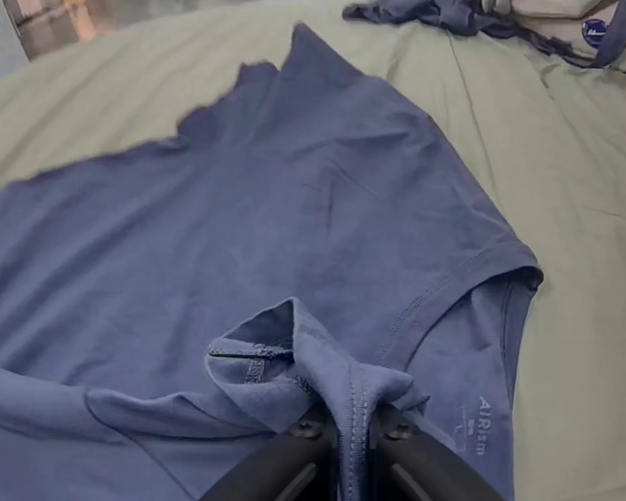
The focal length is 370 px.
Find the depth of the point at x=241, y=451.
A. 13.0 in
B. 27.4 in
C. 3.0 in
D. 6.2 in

D.

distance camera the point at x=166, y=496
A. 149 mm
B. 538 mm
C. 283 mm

A.

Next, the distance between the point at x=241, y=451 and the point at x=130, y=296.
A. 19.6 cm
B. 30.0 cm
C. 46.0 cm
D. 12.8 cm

D.

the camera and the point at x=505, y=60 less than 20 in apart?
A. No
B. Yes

B.

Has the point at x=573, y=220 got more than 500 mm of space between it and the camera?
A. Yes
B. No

B.

